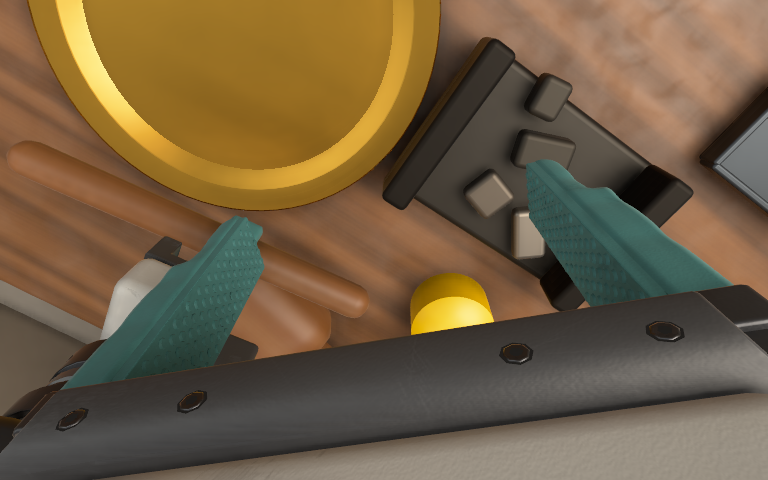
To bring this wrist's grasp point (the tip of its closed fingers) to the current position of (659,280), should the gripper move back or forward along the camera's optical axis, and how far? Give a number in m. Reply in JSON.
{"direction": "back", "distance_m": 0.093}

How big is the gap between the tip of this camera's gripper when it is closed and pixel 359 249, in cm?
33.0

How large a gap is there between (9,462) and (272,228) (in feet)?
1.460

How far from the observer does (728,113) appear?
17.24 inches

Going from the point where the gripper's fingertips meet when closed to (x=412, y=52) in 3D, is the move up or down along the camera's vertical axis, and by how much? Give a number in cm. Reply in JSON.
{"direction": "up", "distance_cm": 15.8}

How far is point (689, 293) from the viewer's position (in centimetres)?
7.1

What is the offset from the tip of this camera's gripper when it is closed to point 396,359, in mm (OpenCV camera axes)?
(0, 27, -114)

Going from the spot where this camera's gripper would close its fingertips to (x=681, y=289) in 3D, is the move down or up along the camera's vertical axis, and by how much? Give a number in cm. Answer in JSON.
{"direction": "down", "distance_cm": 1.8}

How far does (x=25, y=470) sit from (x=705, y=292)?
114 millimetres

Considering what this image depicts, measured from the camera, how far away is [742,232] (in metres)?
0.489

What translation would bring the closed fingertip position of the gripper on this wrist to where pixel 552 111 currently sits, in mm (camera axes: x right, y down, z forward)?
(145, -103, 215)

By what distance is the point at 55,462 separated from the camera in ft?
0.218

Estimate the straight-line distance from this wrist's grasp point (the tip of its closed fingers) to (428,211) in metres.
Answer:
0.310

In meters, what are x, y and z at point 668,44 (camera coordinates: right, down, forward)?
(0.256, -0.176, 0.414)

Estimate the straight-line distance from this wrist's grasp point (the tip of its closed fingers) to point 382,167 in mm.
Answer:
294

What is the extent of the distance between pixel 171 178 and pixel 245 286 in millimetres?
347

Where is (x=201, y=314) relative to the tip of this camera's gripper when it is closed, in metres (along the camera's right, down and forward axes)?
(-0.056, 0.031, -0.048)

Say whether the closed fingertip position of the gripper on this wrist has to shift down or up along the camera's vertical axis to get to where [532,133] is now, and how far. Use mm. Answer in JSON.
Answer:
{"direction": "up", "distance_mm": 87}

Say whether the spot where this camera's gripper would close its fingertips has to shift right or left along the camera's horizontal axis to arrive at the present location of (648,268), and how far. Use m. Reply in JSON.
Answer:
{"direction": "right", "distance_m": 0.054}

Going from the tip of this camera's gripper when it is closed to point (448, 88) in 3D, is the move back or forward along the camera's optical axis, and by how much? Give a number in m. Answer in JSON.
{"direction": "forward", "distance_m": 0.216}
